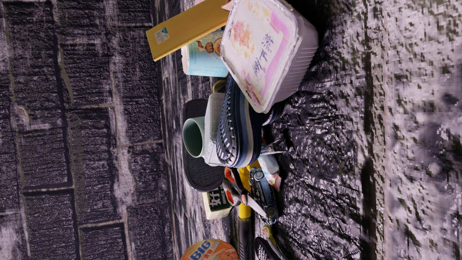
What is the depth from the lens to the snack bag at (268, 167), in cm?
57.3
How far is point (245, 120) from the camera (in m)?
0.497
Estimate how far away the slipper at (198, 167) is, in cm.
81.9
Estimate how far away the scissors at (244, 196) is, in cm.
62.5
